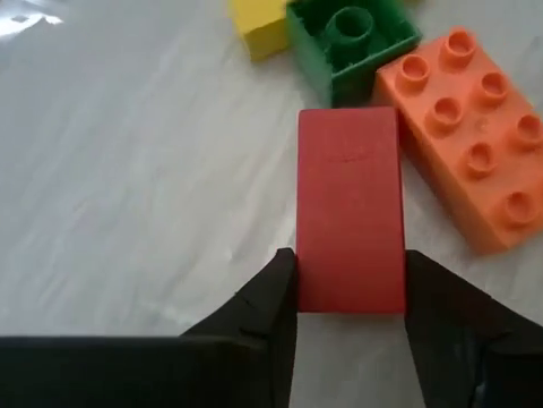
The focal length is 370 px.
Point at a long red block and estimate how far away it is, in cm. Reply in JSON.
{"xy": [351, 194], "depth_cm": 10.4}
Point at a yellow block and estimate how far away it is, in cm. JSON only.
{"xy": [259, 27], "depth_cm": 12.3}
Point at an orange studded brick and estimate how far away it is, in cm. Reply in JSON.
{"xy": [485, 135], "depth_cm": 10.2}
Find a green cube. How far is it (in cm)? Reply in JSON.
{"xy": [351, 45], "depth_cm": 11.3}
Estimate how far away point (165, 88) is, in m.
0.138
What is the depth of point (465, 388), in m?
0.067
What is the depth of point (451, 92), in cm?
10.6
